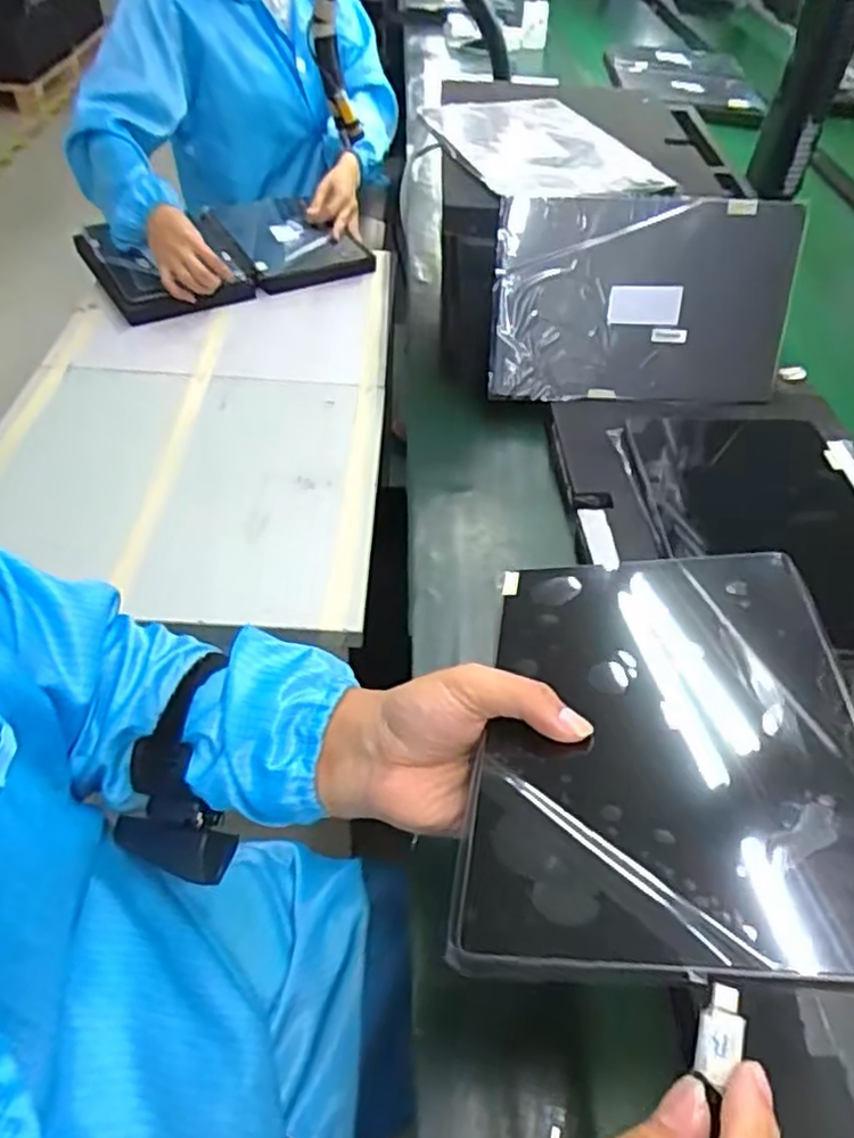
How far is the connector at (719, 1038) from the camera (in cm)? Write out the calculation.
Edges: (727, 986), (714, 1090)
Real span ≈ 3.4 cm
Span in pixels = sqrt((727 - 714)^2 + (1090 - 986)^2) = 105 px
Focal length ≈ 750 px
Distance = focal length * real span / span in pixels = 750 * 3.4 / 105 = 24.3 cm
